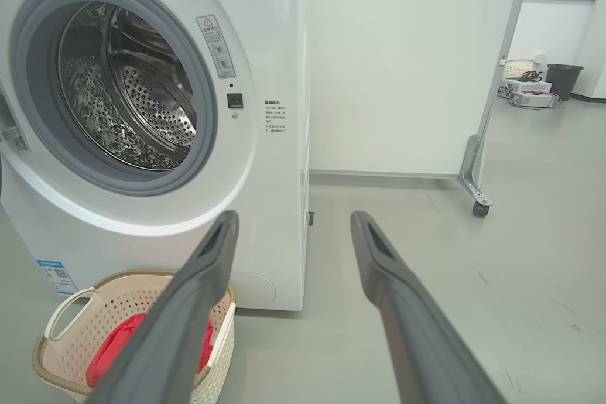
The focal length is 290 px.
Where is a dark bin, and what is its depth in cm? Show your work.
Position in the image: (561, 79)
Edge pixels: (547, 72), (574, 84)
Size in the image = sqrt((574 - 547)^2 + (84 - 72)^2) = 30 px
Actual size: about 26.5 cm
Depth = focal length * actual size / size in the image = 290 * 26.5 / 30 = 256.2 cm
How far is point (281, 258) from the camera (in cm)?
55.6
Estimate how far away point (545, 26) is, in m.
2.593
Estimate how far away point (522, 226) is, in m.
0.916
